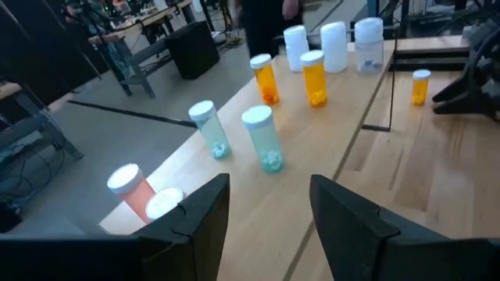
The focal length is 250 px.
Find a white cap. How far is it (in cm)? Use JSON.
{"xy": [258, 115], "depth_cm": 21.1}
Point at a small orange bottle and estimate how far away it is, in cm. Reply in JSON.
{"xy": [420, 74], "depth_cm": 44.8}
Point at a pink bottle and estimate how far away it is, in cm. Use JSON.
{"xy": [127, 183], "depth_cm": 19.1}
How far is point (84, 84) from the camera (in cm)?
389.9
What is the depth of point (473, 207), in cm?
30.4
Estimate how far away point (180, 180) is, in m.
0.27
